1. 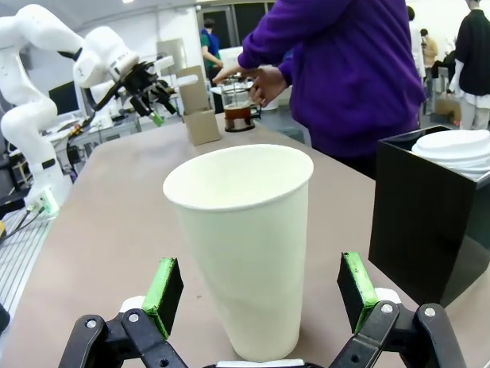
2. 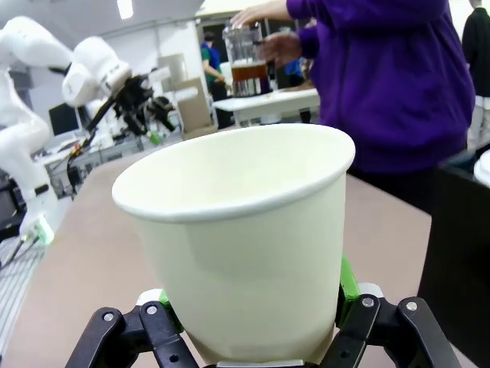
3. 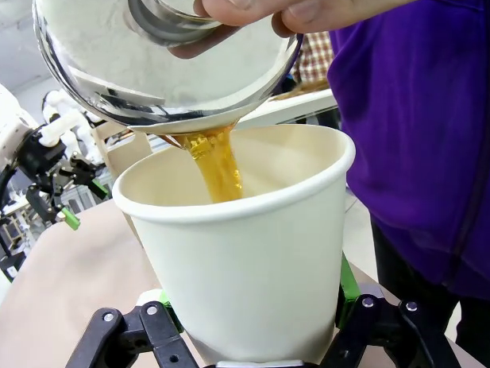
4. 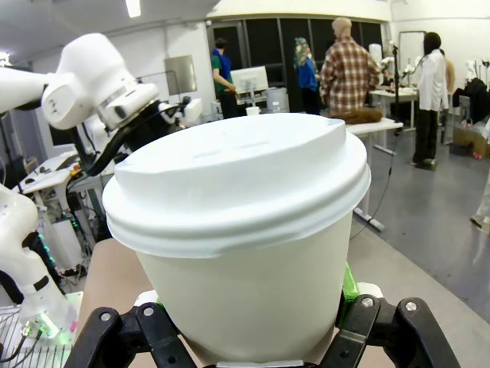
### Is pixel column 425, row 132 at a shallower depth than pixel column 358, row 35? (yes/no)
yes

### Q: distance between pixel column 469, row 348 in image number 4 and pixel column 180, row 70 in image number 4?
6.390 m

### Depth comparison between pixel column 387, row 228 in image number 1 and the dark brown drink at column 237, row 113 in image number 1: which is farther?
the dark brown drink at column 237, row 113 in image number 1

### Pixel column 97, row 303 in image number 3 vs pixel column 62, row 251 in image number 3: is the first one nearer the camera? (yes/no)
yes

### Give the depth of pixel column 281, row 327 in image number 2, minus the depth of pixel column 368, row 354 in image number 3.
-0.114 m

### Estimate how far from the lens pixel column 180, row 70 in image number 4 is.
5.822 m

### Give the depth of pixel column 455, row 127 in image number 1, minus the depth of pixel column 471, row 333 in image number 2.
3.364 m

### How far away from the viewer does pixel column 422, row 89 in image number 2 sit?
0.399 m

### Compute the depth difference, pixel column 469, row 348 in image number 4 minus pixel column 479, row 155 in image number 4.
-2.350 m

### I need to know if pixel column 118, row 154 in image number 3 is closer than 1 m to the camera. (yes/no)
yes

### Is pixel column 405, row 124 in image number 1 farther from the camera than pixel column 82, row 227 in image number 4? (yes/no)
no

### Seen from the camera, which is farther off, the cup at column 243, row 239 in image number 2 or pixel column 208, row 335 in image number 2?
pixel column 208, row 335 in image number 2

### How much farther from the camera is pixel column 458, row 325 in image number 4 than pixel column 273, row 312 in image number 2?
1.071 m

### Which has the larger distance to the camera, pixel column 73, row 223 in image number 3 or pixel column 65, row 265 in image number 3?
pixel column 65, row 265 in image number 3

